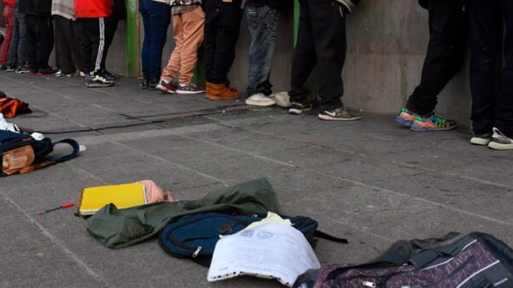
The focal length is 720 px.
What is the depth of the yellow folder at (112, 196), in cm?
356.2
